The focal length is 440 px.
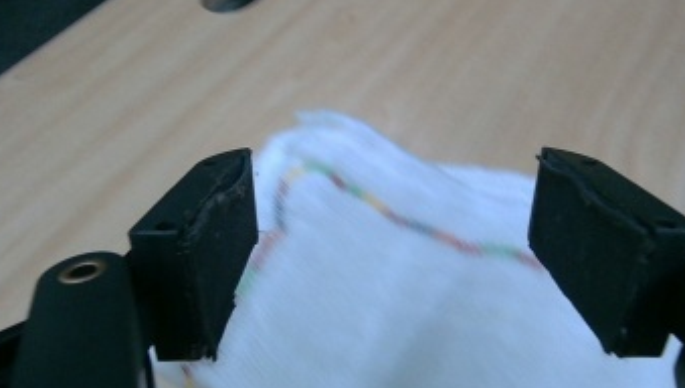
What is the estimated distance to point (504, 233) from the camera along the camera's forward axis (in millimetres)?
196

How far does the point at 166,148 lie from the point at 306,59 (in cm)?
9.9

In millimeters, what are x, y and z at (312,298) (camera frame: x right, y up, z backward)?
(-13, -46, -194)

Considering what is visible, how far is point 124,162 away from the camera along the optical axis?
25.2 cm

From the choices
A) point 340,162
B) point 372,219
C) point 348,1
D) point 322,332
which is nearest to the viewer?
point 322,332

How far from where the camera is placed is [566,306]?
0.172 meters

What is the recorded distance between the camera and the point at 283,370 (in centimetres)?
17.9

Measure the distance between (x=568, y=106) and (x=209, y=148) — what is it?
0.198 metres

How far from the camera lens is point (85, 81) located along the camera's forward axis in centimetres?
29.5

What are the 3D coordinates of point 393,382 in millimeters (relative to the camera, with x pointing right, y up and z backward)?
(20, -74, -170)

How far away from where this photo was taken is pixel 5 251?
23.1cm

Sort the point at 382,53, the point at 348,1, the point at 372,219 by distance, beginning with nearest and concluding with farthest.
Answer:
1. the point at 372,219
2. the point at 382,53
3. the point at 348,1

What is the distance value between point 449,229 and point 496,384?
6.8cm

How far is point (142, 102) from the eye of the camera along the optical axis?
0.276 metres

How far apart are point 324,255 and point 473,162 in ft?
0.288

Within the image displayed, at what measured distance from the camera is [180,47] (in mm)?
300

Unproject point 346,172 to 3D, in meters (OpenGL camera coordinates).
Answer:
(0.002, 0.011, -0.226)

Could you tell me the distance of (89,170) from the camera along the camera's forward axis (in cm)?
25.2

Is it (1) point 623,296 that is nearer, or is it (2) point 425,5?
(1) point 623,296

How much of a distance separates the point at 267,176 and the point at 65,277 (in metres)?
0.163

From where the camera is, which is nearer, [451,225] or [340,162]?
[451,225]

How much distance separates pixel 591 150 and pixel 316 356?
0.164 m

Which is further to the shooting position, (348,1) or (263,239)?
(348,1)
